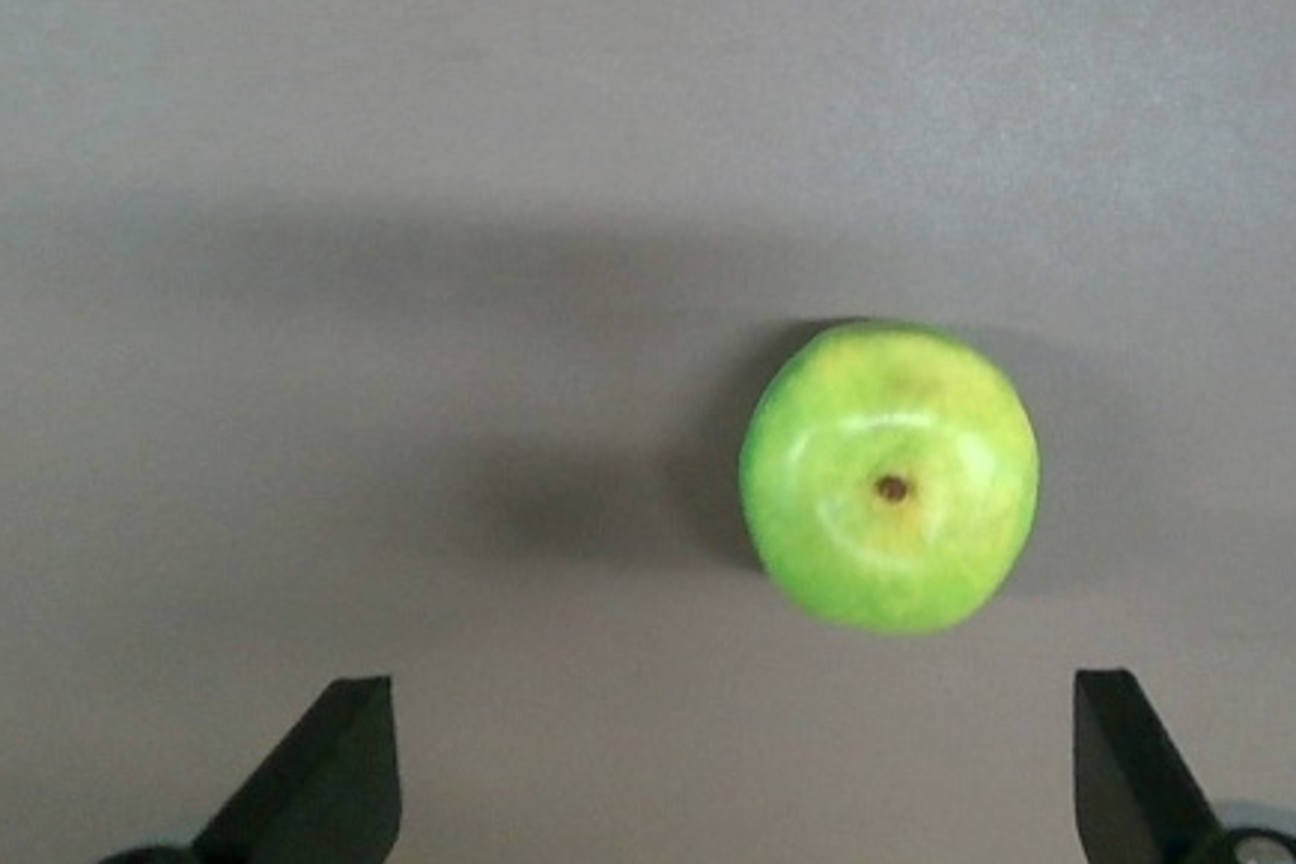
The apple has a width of 2.9 in.
